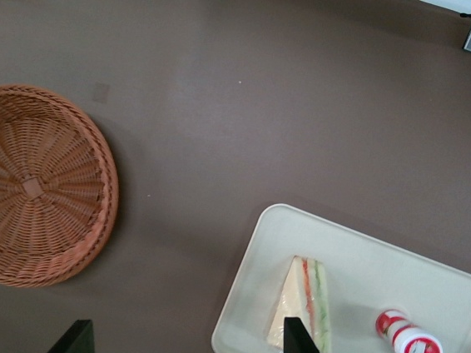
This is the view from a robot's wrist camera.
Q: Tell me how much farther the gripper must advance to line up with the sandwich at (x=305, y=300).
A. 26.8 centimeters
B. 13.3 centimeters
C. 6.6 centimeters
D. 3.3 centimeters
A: A
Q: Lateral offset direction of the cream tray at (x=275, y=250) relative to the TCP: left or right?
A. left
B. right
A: B
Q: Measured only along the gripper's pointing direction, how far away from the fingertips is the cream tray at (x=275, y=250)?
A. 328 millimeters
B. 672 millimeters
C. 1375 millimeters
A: A
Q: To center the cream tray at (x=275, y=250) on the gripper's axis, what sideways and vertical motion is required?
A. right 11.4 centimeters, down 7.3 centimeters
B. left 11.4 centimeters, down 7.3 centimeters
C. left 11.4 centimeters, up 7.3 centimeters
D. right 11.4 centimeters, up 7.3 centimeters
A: A
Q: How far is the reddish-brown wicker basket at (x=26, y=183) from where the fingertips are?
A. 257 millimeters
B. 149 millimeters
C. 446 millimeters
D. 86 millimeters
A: C
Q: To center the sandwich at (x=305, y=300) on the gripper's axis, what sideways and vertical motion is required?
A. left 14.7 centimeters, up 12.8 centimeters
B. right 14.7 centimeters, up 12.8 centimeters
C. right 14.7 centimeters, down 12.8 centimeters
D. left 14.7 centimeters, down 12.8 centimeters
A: C
